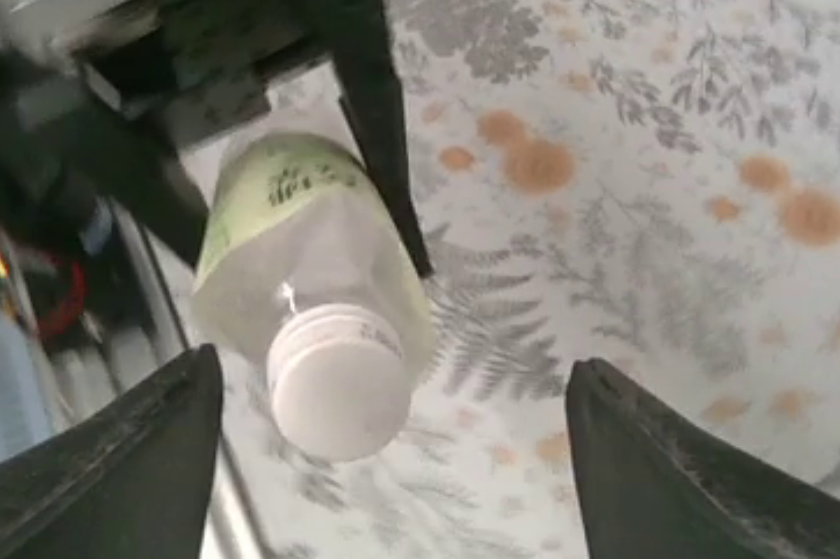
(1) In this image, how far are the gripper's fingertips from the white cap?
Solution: approx. 40 mm
